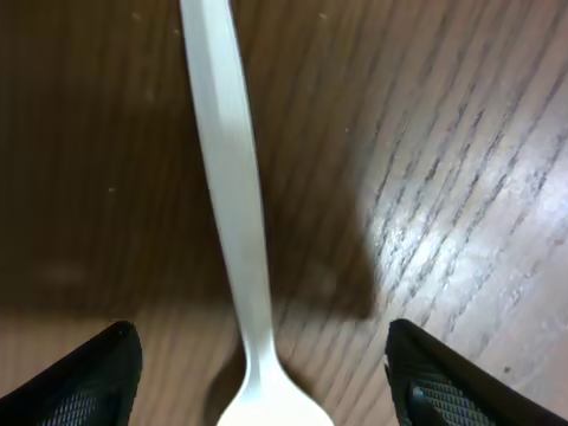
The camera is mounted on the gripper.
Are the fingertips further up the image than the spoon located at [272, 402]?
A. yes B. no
A

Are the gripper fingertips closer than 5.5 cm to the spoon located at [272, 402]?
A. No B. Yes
B

